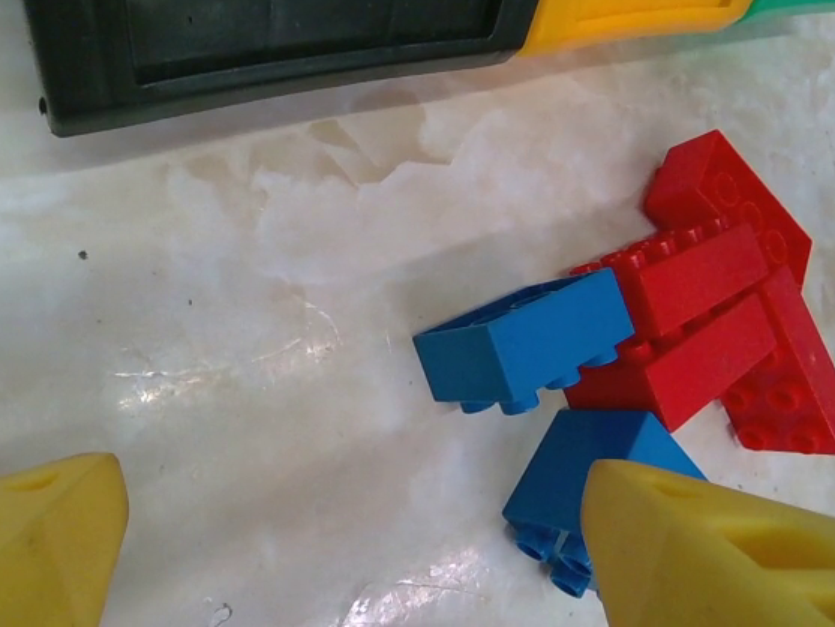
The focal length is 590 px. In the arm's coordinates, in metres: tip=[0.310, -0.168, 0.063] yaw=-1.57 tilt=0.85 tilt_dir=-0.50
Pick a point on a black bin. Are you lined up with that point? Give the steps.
Black bin: at (255, 12)
Where the gripper would land if it went straight down: (251, 469)
Error right in the image ≈ -0.018 m
Error up in the image ≈ 0.087 m
Image right, in the arm's axes = (cos(yaw), sin(yaw)) = (cos(-1.57), sin(-1.57)) = (0.001, -1.000)
Image up, in the arm's axes = (-sin(yaw), cos(yaw)) = (1.000, 0.001)
Move = error right × image right + error up × image up = -0.018 × (0.001, -1.000) + 0.087 × (1.000, 0.001) = (0.087, 0.018) m
Target = tip + move = (0.310, -0.168) + (0.087, 0.018) = (0.397, -0.150) m
Distance to move = √(0.087² + 0.018²) = 0.089 m
Lined up (within 0.02 m)? 0.089 ≥ 0.02, so no
